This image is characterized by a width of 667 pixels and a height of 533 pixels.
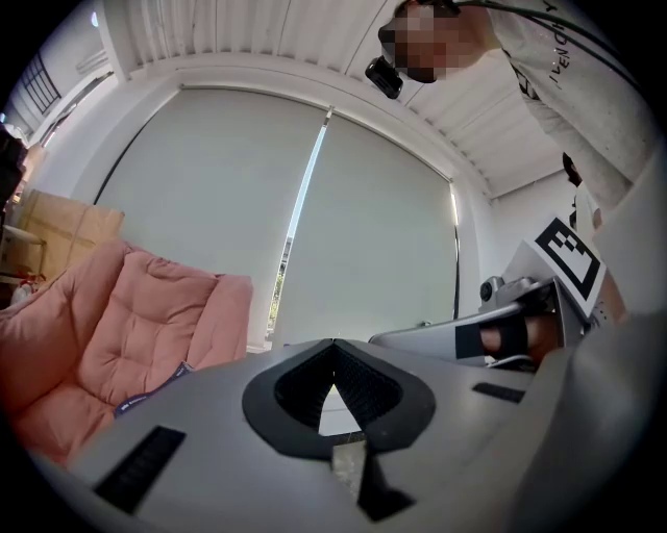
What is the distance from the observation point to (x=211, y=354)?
27.0 cm

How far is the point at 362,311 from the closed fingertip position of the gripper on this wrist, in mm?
877

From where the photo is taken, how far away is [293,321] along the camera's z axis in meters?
0.784

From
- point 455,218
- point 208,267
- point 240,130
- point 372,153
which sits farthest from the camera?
point 455,218

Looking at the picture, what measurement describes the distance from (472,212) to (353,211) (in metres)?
1.429

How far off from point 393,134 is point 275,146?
1.209 meters

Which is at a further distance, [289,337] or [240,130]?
[240,130]

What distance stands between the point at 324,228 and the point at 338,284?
347 mm

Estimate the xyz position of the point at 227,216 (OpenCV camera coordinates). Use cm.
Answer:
(-58.8, -27.0, 76.7)

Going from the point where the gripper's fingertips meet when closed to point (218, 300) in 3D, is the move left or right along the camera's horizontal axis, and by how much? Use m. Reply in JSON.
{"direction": "left", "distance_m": 0.354}

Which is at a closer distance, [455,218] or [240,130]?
[240,130]

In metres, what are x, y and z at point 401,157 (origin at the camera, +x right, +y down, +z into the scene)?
(0.709, -1.088, 1.344)

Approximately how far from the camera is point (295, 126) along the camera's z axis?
0.998 meters

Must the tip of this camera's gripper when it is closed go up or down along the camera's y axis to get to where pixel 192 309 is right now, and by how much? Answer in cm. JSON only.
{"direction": "down", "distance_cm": 8.9}

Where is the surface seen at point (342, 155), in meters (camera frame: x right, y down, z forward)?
(0.079, -0.849, 1.081)

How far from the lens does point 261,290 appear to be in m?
0.778

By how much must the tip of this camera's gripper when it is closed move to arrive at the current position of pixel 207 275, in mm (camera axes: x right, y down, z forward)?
(-441, -13, 351)

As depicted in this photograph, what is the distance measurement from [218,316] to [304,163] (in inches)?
41.21

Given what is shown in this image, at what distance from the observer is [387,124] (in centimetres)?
121.5

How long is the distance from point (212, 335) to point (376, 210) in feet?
3.786

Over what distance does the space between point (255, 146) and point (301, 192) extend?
1.642 ft

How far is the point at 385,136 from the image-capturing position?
130.6cm

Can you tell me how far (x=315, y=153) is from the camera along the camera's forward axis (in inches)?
39.56

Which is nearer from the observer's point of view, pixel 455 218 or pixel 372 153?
pixel 372 153

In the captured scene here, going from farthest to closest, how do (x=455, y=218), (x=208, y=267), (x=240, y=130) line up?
(x=455, y=218)
(x=240, y=130)
(x=208, y=267)

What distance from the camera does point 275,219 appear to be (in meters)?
0.858

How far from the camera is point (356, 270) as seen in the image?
37.91 inches
